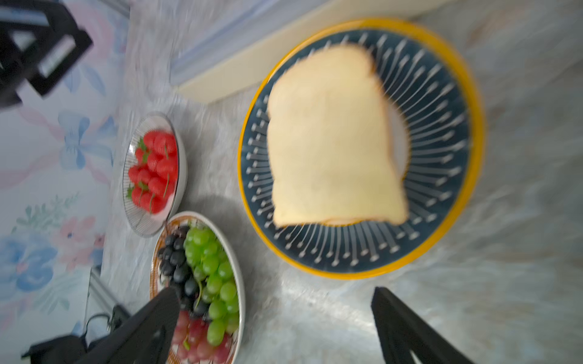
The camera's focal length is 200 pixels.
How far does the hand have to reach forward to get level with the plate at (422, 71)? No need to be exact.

~0.11 meters

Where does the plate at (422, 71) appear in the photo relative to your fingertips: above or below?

above

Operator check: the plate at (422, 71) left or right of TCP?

right

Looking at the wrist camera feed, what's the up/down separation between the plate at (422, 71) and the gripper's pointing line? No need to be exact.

0.09 meters up

